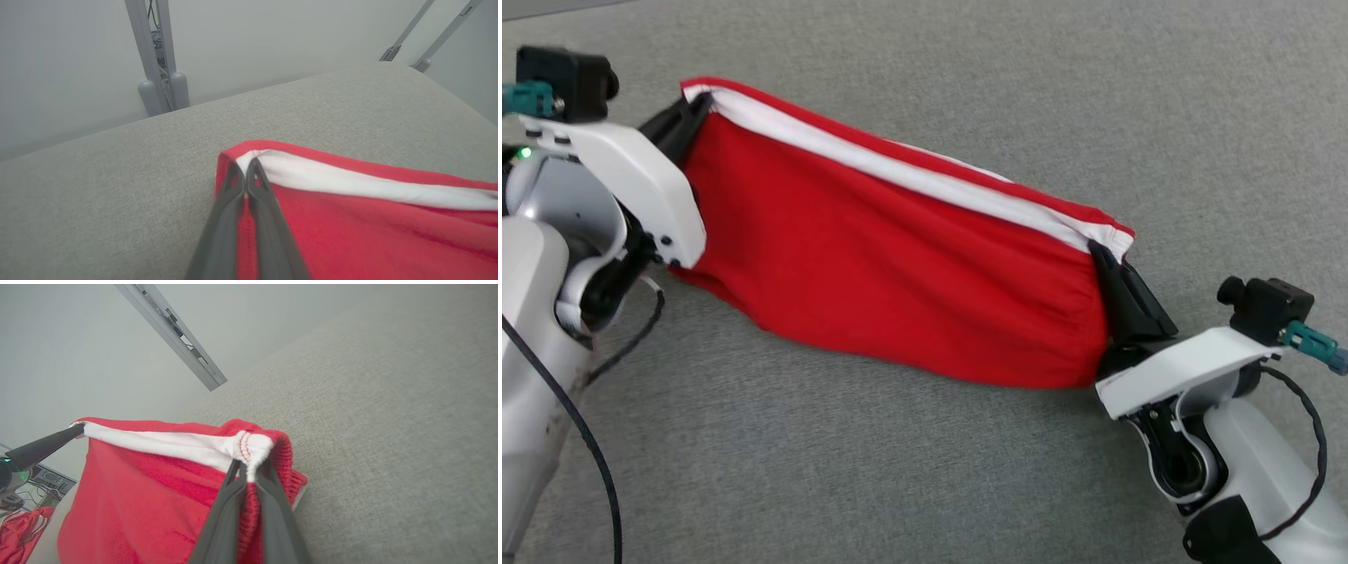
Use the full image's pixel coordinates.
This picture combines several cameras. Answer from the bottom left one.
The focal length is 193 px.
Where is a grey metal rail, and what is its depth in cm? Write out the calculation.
Pixel: (175, 334)
Endpoints: (163, 339), (182, 321)
Apparent size = sqrt((182 - 163)**2 + (339 - 321)**2) = 26 px
Physical size ~ 7.6 cm
Distance from the camera = focal length * physical size / apparent size = 193 * 7.6 / 26 = 56.4 cm
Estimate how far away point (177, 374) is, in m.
0.616
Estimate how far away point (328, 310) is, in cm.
49.5
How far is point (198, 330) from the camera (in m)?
0.537
